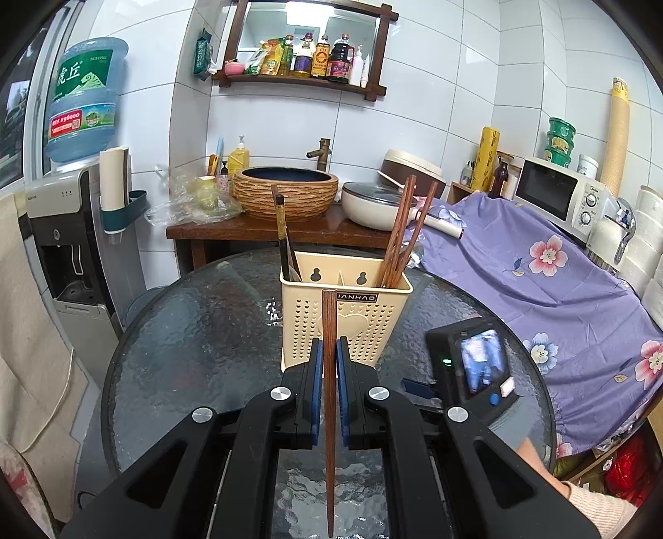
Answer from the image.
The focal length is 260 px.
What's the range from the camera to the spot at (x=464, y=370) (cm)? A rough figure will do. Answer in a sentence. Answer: The z-distance from the camera to the spot at (x=464, y=370) is 16 centimetres.
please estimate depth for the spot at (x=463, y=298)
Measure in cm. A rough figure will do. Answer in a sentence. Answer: In this image, the depth of the spot at (x=463, y=298) is roughly 58 centimetres.
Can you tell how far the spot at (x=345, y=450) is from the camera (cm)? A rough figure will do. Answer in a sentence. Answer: The spot at (x=345, y=450) sits 25 centimetres from the camera.
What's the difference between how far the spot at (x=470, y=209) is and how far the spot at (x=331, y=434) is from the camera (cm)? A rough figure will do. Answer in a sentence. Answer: Compared with the spot at (x=331, y=434), the spot at (x=470, y=209) is farther from the lens by 92 centimetres.
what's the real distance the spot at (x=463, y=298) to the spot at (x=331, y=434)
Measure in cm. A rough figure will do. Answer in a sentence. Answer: The distance of the spot at (x=463, y=298) from the spot at (x=331, y=434) is about 57 centimetres.
